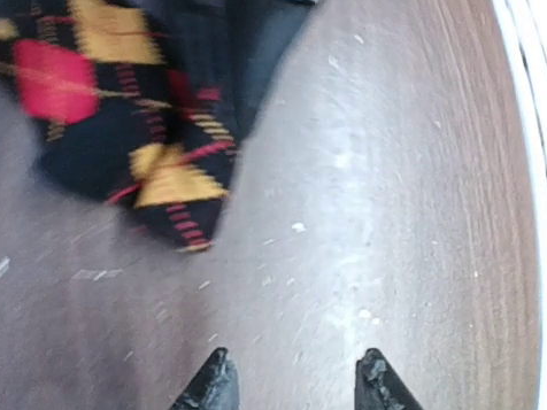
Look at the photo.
the fabric seen at (136, 138) left/right of gripper: left
gripper advance to level with the fabric seen at (136, 138) (inches): 3
